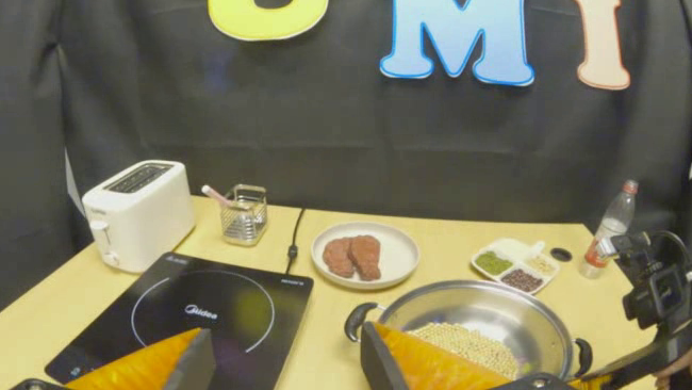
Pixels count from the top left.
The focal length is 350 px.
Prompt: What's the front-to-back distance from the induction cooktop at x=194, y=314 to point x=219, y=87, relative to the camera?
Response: Approximately 0.350 metres.

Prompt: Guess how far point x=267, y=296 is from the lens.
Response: Approximately 0.512 metres.

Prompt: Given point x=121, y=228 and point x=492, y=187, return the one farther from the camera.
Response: Point x=492, y=187.

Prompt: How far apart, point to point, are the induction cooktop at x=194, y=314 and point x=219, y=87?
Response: Approximately 0.639 metres.

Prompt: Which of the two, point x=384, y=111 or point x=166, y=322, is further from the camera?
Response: Point x=384, y=111.

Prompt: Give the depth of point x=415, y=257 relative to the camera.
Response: Approximately 0.671 metres.

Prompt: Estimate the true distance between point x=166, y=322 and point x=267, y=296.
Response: Approximately 0.166 metres.

